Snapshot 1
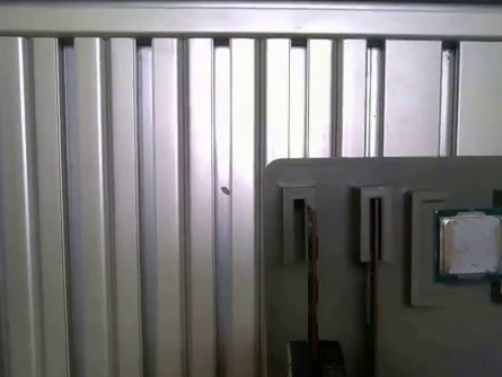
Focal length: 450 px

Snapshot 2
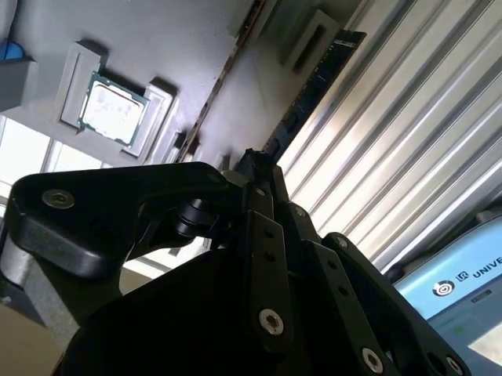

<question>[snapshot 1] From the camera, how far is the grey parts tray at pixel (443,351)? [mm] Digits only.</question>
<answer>225</answer>
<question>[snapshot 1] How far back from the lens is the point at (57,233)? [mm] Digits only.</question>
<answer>238</answer>
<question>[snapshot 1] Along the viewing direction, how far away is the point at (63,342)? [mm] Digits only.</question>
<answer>238</answer>
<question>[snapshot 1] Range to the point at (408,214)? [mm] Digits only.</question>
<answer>221</answer>
